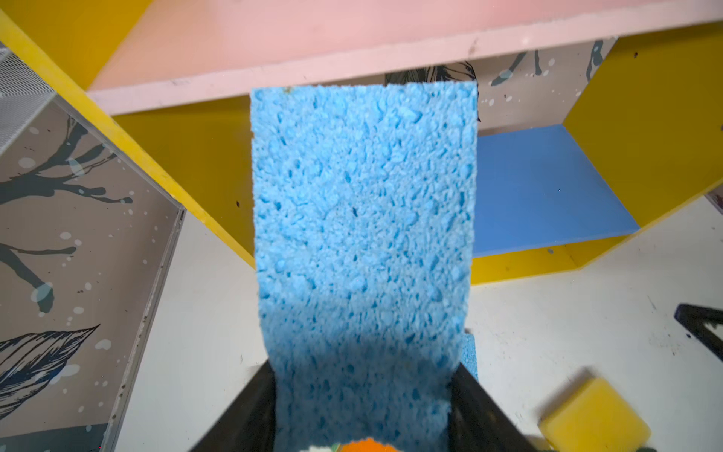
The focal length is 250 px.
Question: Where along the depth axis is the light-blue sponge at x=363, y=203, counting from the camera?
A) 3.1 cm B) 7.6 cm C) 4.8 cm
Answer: B

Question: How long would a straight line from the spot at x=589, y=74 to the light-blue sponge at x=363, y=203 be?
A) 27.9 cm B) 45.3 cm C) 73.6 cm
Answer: C

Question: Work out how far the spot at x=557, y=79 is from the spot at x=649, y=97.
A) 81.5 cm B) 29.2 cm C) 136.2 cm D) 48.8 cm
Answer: B

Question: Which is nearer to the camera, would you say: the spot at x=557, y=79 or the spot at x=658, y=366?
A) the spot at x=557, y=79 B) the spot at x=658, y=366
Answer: B

